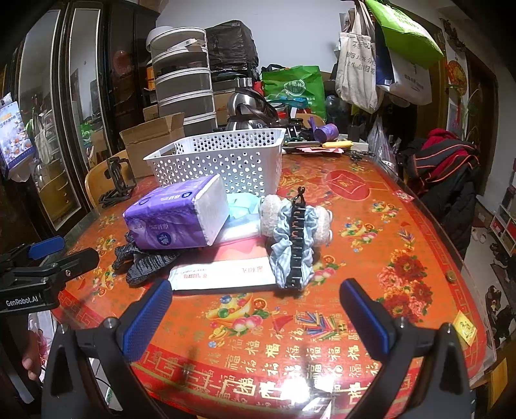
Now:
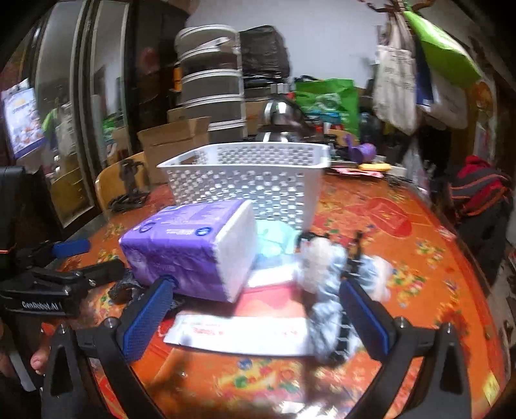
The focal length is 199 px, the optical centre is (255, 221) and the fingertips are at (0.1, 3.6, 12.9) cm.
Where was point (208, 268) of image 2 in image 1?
[191, 220]
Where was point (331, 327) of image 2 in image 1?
[284, 257]
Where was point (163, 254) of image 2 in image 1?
[159, 216]
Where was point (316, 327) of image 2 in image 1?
[276, 261]
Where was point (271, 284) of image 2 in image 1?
[241, 236]
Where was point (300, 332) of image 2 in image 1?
[264, 266]
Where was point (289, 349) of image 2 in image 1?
[257, 281]
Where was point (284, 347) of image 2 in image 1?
[253, 280]
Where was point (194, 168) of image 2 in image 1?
[174, 157]
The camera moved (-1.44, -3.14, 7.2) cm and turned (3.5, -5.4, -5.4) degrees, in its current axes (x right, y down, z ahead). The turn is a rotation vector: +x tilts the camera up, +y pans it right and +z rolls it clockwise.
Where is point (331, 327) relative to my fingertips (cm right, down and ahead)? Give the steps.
Match in image 1: (284, 257)
Lens distortion: too large to triangulate
Depth ≈ 14.1 cm
Right of the camera ≈ 6.3 cm
Down from the camera ≈ 8.9 cm
Offset = (right, down, depth) - fingertips = (6.3, 8.9, 14.1) - (0.1, 3.6, 12.9) = (6.2, 5.3, 1.2) cm
Would closing now pinch that exact spot? no
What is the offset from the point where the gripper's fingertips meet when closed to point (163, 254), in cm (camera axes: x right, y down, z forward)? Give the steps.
Match in image 1: (159, 216)
Lens distortion: too large to triangulate
Depth ≈ 15.8 cm
Right of the camera ≈ -8.0 cm
Down from the camera ≈ 2.9 cm
Offset = (right, down, depth) - fingertips = (-8.0, 2.9, 15.8) - (0.1, 3.6, 12.9) = (-8.1, -0.7, 2.9) cm
Would closing now pinch that exact spot? no
